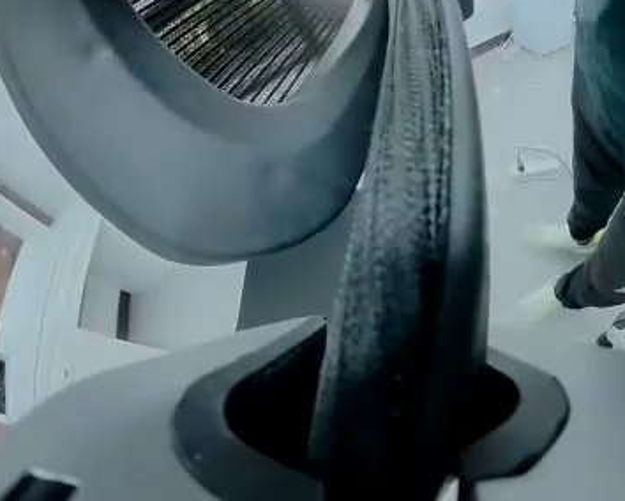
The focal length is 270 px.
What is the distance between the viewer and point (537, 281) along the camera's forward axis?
77.0cm

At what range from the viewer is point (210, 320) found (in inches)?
59.85

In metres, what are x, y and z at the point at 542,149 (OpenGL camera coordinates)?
(1.025, 0.401, -0.851)

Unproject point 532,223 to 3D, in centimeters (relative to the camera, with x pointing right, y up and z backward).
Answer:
(84.7, 6.1, -82.7)

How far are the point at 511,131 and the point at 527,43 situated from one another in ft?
2.527

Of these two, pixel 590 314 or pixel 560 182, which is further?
pixel 560 182

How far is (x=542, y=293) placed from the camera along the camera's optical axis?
74.2cm

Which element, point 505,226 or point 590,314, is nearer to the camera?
point 590,314

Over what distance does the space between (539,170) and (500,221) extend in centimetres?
31.2

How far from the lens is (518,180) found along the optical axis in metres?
0.889

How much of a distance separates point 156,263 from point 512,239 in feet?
6.652

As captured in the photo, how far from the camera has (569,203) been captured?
0.752m

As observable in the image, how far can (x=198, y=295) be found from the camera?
5.346 feet

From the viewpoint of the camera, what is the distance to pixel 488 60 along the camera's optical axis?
1.118 meters

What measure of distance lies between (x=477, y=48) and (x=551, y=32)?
49.1cm

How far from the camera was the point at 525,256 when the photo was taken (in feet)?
2.677

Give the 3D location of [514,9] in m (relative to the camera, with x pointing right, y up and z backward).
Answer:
(1.197, 1.397, -0.864)

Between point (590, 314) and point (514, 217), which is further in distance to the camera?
point (514, 217)

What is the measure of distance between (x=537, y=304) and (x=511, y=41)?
5.400ft

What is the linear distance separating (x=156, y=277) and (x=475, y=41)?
105.79 inches

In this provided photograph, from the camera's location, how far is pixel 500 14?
0.935 m
